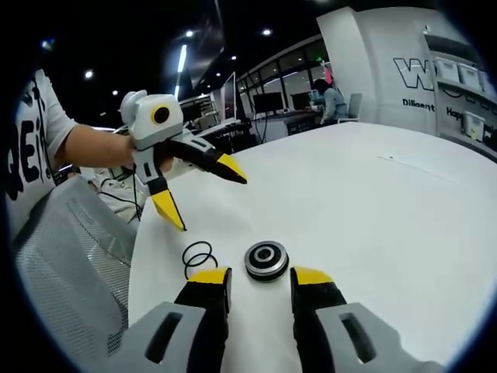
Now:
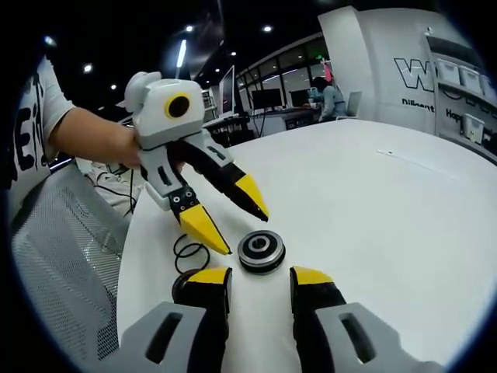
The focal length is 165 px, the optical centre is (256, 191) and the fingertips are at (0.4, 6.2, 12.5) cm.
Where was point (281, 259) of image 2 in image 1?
[285, 268]
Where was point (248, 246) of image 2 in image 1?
[254, 256]
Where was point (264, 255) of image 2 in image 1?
[269, 264]
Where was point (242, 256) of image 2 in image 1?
[248, 265]
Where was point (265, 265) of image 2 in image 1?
[269, 274]
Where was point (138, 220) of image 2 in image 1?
[145, 227]
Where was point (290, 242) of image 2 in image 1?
[290, 243]
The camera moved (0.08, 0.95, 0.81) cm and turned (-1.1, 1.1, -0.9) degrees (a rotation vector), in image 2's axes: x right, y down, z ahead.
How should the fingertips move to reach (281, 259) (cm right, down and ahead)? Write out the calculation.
Match in image 1: (285, 268)
Lens distortion: small
Without the rotation = (285, 268) rotated by (1.1, -1.1, 0.9) degrees = (280, 264)
Parallax in y = 264 - 259 = 5 px, too small to triangulate
Depth ≈ 13.4 cm
Right of the camera ≈ 2.2 cm
Down from the camera ≈ 6.0 cm
From the fingertips = (right, down, depth) - fingertips = (2.2, 6.0, 13.4) - (0.4, 6.2, 12.5) = (1.8, -0.2, 0.9) cm
Would the fingertips close on that exact spot? maybe
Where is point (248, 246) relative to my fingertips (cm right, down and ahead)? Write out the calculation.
Match in image 1: (254, 256)
Lens distortion: small
Without the rotation = (254, 256) rotated by (1.1, -1.1, 0.9) degrees = (250, 252)
Parallax in y = 252 - 246 = 6 px, too small to triangulate
Depth ≈ 14.1 cm
Right of the camera ≈ -0.7 cm
Down from the camera ≈ 5.0 cm
From the fingertips = (right, down, depth) - fingertips = (-0.7, 5.0, 14.1) - (0.4, 6.2, 12.5) = (-1.1, -1.2, 1.6) cm
Would the fingertips close on that exact spot? no
